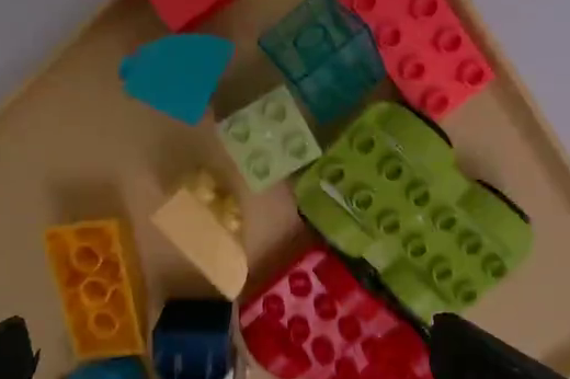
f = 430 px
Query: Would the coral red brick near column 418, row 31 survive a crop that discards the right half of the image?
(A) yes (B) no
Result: B
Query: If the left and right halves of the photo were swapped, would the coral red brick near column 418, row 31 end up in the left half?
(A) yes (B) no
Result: A
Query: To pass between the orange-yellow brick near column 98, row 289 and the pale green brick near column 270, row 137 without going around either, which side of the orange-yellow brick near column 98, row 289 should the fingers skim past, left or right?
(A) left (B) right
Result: B
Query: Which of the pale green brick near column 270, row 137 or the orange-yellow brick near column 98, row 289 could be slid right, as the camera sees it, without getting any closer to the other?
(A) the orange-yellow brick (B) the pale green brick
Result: B
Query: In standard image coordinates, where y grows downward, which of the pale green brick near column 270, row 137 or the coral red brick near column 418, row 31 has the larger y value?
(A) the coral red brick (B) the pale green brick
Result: B
